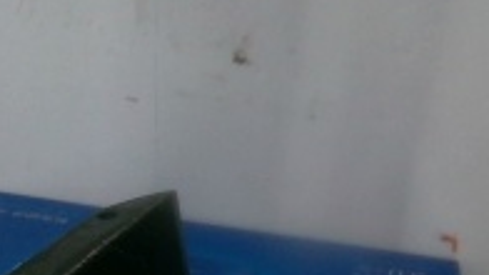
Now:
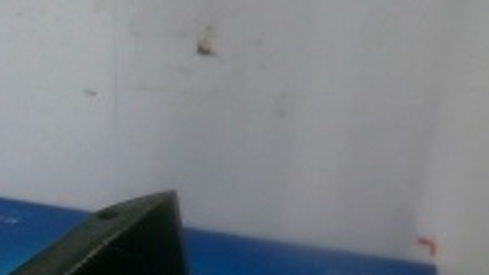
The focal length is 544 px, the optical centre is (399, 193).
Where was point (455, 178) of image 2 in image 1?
[475, 179]
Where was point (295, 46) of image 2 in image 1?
[326, 55]
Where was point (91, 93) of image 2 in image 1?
[132, 100]
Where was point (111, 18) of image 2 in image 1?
[152, 29]
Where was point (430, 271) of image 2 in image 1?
[452, 266]
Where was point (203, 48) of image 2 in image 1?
[239, 57]
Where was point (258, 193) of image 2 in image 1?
[289, 194]
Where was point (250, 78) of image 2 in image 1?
[283, 85]
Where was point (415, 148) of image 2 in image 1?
[438, 151]
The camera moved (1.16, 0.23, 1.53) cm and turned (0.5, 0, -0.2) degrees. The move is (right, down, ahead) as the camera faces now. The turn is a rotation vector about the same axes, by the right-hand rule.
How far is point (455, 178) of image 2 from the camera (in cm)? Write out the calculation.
In image 1: (475, 179)
Lens distortion: small
Corrected for the turn = (475, 179) rotated by (-0.5, 0, 0.2) degrees = (475, 184)
Shift in x = 475 − 455 = 20 px
Pixels from centre = 475 − 399 = 76 px
Depth = (focal length × move right − pixels from centre × move ahead) ÷ shift = (544 × 1.16 − 76 × 1.53) ÷ 20 = (631.04 − 116.28) ÷ 20 = 514.76 ÷ 20 = 25.7 cm
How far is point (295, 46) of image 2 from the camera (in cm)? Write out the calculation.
In image 1: (326, 55)
Lens distortion: small
Corrected for the turn = (326, 55) rotated by (-0.5, 0, 0.2) degrees = (327, 60)
Shift in x = 327 − 295 = 32 px
Pixels from centre = 327 − 399 = -72 px
Depth = (focal length × move right − pixels from centre × move ahead) ÷ shift = (544 × 1.16 − (-72) × 1.53) ÷ 32 = (631.04 − (-110.16)) ÷ 32 = 741.2 ÷ 32 = 23.2 cm
